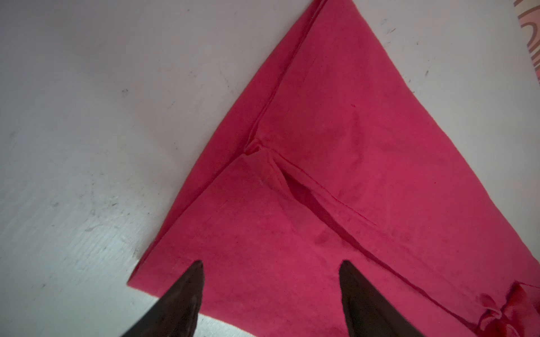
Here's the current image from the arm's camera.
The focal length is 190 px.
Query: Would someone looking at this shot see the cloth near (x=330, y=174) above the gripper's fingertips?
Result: yes
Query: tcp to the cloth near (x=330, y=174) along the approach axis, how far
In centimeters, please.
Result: 7.4
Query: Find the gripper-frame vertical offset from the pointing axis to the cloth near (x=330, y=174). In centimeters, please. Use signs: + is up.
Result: 1.2
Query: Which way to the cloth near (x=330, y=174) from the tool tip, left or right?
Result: right
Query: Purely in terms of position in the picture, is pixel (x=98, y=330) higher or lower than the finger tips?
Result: lower
